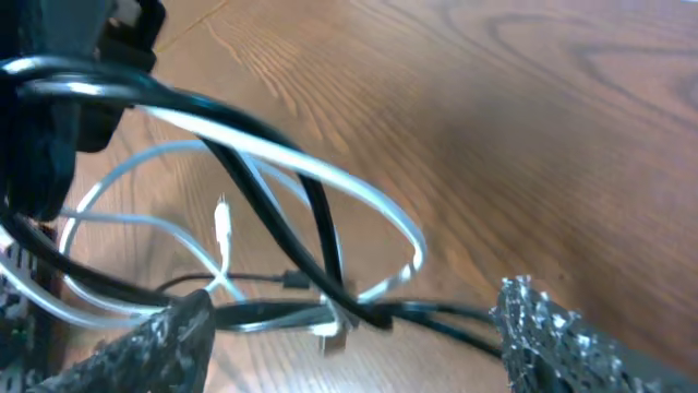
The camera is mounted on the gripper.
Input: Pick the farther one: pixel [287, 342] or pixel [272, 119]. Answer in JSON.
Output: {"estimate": "pixel [272, 119]"}
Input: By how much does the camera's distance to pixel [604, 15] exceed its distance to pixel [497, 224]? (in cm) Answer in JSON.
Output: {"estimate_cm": 7.9}
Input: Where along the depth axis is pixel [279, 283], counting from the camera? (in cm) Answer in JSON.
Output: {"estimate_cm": 33.0}
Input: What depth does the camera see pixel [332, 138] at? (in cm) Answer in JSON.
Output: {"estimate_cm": 41.1}
